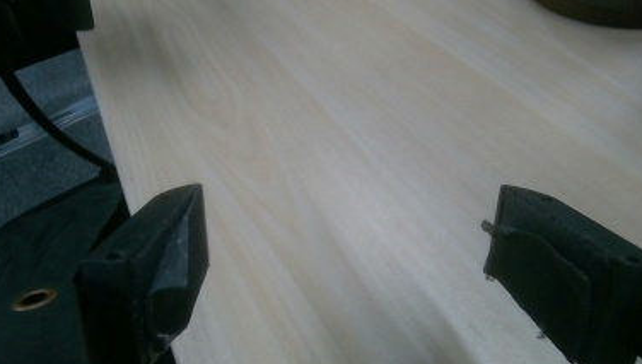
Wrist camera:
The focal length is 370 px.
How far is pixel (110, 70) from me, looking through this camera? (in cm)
24.4 cm
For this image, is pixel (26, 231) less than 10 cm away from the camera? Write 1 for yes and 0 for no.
0
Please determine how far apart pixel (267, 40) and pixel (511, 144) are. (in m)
0.161 m
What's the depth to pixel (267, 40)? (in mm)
242 mm
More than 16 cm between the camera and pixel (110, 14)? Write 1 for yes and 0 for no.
1
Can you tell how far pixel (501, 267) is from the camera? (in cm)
9.2 cm
